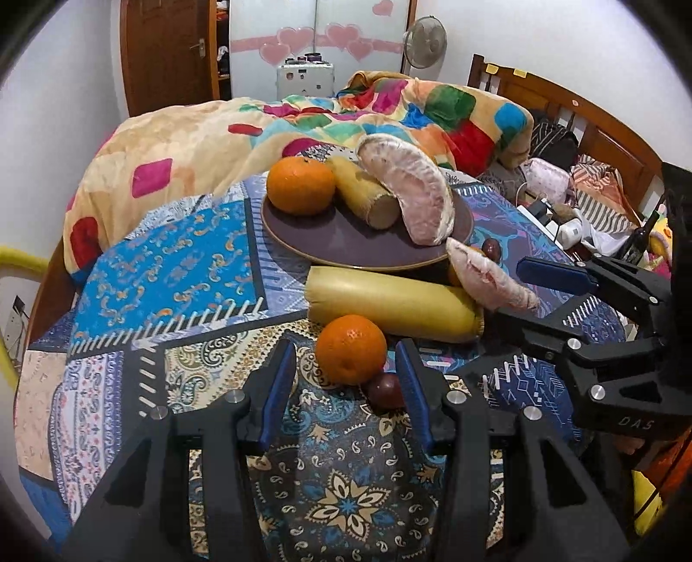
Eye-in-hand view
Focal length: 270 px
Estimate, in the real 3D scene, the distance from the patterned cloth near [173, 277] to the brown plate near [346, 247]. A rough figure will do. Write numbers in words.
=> Fifteen centimetres.
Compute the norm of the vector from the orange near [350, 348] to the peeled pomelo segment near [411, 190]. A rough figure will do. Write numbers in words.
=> Fourteen centimetres.
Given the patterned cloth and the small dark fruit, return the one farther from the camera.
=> The patterned cloth.
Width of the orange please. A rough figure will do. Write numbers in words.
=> Four centimetres.
